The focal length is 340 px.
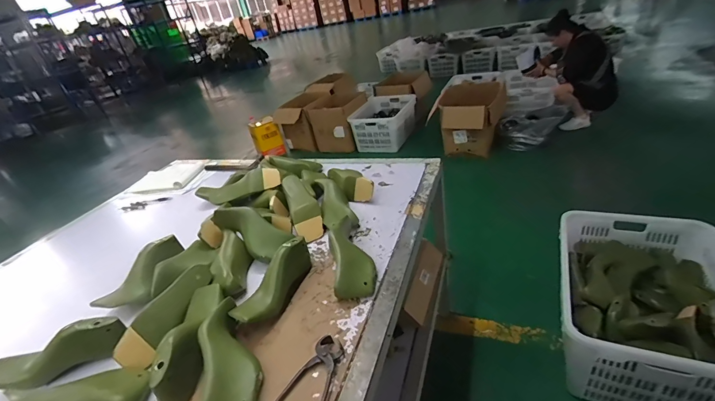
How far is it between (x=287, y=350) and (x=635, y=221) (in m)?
1.233

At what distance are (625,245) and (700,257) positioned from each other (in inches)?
9.04

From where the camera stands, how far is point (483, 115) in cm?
245.2

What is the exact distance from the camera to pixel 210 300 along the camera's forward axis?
26.39 inches

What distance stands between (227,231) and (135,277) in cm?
21.1

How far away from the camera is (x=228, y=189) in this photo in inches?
40.19

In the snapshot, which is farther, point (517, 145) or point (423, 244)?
point (517, 145)

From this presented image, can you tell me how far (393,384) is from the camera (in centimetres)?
86.3

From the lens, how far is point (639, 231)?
3.885 ft

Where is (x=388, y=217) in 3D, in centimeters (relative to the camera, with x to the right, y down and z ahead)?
(8.0, 4.4, 87.5)

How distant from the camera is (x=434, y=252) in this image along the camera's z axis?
1188mm

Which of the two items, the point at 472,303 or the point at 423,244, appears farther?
the point at 472,303

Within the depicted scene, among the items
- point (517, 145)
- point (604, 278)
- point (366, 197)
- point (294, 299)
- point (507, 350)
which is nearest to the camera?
point (294, 299)

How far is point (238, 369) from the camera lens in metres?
0.523

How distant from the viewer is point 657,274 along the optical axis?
1094 mm

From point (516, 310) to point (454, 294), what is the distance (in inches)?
9.27

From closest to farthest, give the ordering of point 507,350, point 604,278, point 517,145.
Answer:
point 604,278, point 507,350, point 517,145

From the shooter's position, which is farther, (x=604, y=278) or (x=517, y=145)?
(x=517, y=145)

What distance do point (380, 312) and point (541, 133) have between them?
7.559ft

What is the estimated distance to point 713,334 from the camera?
87.4 centimetres

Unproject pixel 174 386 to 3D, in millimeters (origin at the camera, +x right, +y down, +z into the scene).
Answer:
(-275, 280, 512)

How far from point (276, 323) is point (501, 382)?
0.977m

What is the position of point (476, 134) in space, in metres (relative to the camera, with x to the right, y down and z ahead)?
(0.883, -0.488, 2.538)
